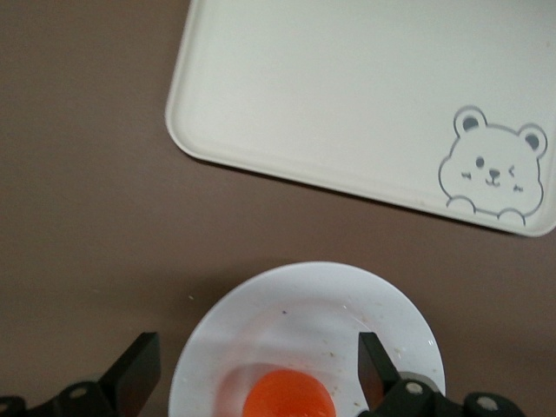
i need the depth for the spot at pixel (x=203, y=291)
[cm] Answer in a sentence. The distance between the lens and the spot at pixel (x=203, y=291) is 28.6cm.
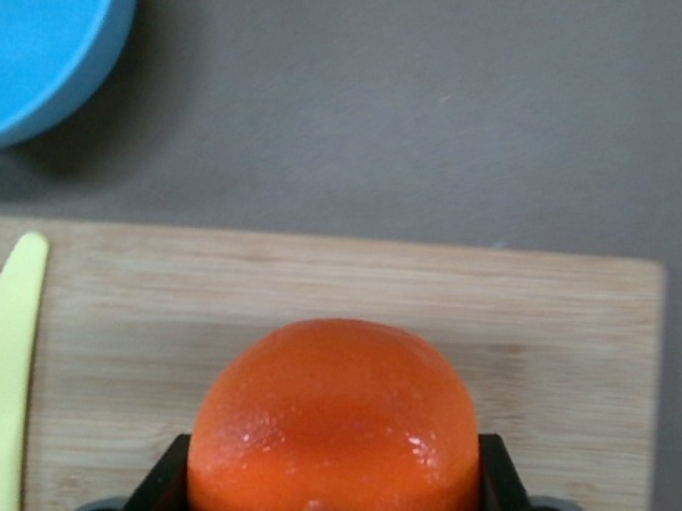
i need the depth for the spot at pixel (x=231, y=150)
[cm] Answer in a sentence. The distance between the lens and the spot at pixel (x=231, y=150) is 22.6cm.
